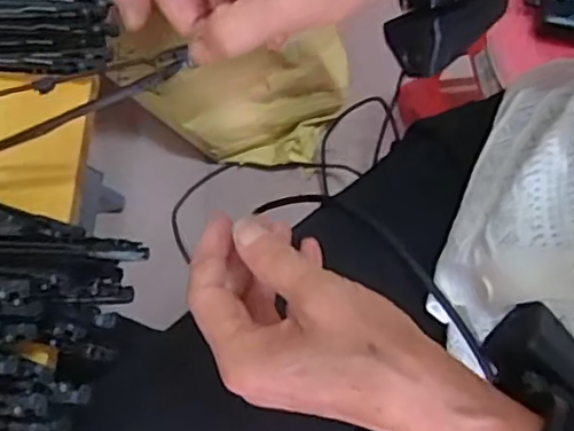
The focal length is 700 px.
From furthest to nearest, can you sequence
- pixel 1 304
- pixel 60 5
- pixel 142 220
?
pixel 142 220
pixel 60 5
pixel 1 304

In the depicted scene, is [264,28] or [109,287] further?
[109,287]

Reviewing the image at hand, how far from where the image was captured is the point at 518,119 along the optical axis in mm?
400

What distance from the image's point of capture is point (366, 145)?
3.086 feet

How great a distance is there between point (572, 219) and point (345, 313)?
152 millimetres

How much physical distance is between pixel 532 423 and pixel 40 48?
0.326 meters

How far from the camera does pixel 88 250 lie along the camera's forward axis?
34.5cm

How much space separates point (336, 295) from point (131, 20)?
140mm

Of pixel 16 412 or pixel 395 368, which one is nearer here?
pixel 395 368

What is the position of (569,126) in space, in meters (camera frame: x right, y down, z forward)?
(0.146, -0.046, 0.370)

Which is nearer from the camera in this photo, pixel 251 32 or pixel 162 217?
pixel 251 32

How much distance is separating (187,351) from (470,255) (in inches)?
6.88

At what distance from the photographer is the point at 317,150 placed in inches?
36.60

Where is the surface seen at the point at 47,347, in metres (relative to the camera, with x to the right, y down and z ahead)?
(-0.118, 0.065, 0.343)

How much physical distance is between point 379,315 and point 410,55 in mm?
142

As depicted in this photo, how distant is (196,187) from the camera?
0.931 metres

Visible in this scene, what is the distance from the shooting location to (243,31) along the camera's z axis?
28.1 cm

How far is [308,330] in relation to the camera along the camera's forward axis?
10.71 inches

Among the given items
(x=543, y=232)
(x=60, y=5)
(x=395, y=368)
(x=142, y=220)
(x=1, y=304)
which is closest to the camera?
(x=395, y=368)

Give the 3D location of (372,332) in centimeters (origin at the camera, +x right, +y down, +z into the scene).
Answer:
(3.2, 4.4, 26.7)

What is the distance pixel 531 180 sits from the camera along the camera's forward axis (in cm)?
36.7

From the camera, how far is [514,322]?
328mm

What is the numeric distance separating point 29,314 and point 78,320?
0.086 ft
